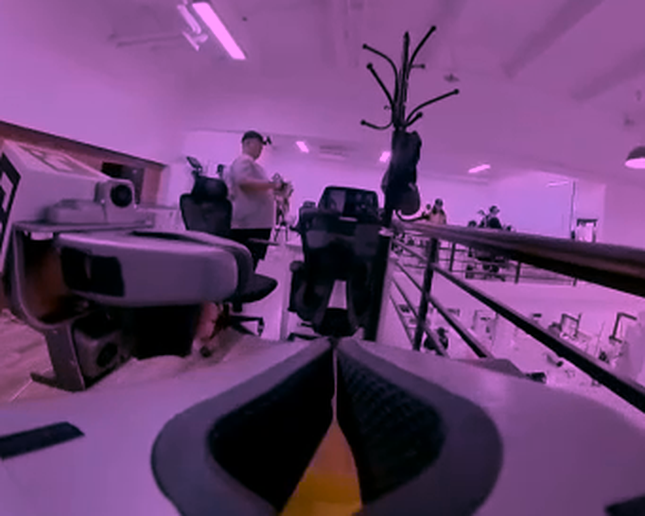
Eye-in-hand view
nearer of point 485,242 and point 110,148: Point 485,242.
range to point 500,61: 3.54 metres.
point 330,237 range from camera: 1.59 metres.
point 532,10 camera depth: 2.28 metres.
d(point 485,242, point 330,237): 0.87 metres.
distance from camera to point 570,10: 2.02 metres.
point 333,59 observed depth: 4.16 metres.
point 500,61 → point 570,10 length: 1.55 metres.
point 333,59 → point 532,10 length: 3.19 metres.
